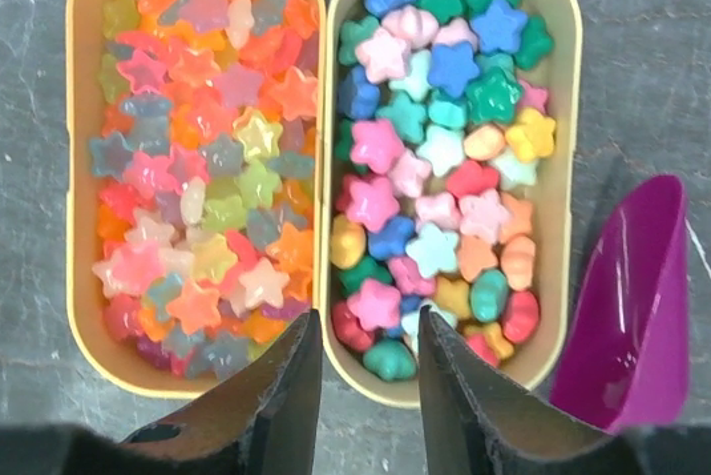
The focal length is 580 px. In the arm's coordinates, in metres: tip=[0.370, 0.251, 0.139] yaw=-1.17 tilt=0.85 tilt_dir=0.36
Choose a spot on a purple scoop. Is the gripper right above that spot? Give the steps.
Purple scoop: at (596, 390)
Going straight down, the gripper lands at: (363, 289)
Gap right in the image ≈ 0.105 m
Gap up in the image ≈ -0.047 m
Image right, in the arm's axes = (cos(yaw), sin(yaw)) = (cos(-1.17), sin(-1.17)) = (0.390, -0.921)
Image up, in the arm's axes = (-sin(yaw), cos(yaw)) = (0.921, 0.390)
Move = gap right * image right + gap up * image up = 0.105 * (0.390, -0.921) + (-0.047) * (0.921, 0.390) = (-0.002, -0.115) m
Goal = tip + move = (0.370, 0.251) + (-0.002, -0.115) = (0.368, 0.136) m
Length of the move = sqrt((-0.002)^2 + (-0.115)^2) = 0.115 m
Lined up (within 0.02 m)? 0.115 >= 0.02, so no
